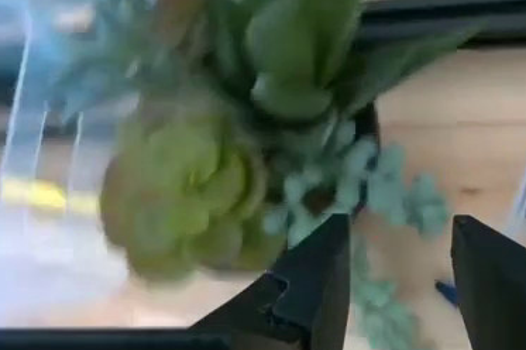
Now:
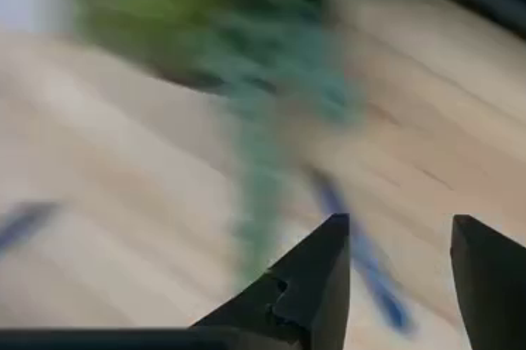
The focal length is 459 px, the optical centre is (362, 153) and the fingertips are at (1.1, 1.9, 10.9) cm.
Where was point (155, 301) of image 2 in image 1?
out of view
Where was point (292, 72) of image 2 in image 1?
[367, 201]
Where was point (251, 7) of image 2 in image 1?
[295, 167]
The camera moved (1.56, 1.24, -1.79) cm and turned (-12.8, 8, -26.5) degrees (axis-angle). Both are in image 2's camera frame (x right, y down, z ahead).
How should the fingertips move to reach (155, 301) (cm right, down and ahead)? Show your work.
In image 1: out of view, so can't triangulate
Depth ~ 22.8 cm
Right of the camera = (x - centre x) * depth / focal length = (155 - 362) * 22.8 / 459 = -10.3 cm
Down from the camera = (y - centre y) * depth / focal length = (301 - 153) * 22.8 / 459 = 7.4 cm
Offset = (right, down, depth) - fingertips = (-10.3, 7.4, 22.8) - (1.1, 1.9, 10.9) = (-11.4, 5.5, 11.9) cm
Would the fingertips close on that exact spot? no
